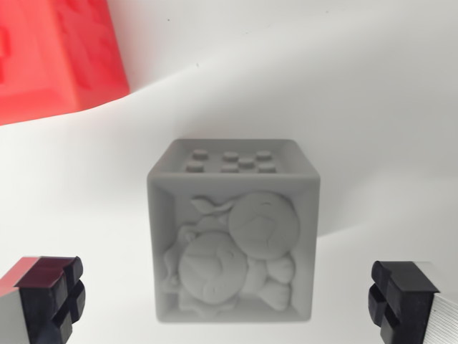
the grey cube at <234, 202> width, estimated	5.4 cm
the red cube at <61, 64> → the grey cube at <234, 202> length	6.6 cm
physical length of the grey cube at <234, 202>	7.5 cm
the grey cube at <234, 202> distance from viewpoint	11.8 cm
